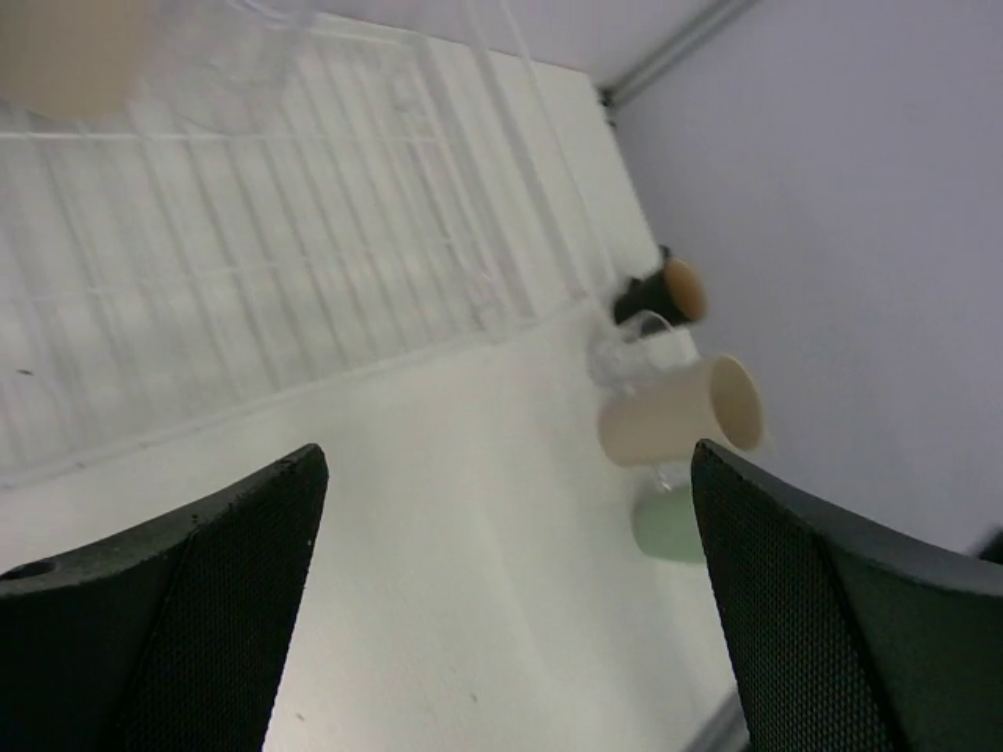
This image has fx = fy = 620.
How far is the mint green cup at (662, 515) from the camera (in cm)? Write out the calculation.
Real span ≈ 6.6 cm
Edges: (657, 489), (671, 561)
Apparent span = √((671 - 657)² + (561 - 489)²) = 73 px
Depth = focal length · real span / apparent span = 620 · 6.6 / 73 = 56.1 cm
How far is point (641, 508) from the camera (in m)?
0.58
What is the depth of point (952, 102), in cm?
58.3
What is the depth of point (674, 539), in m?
0.53
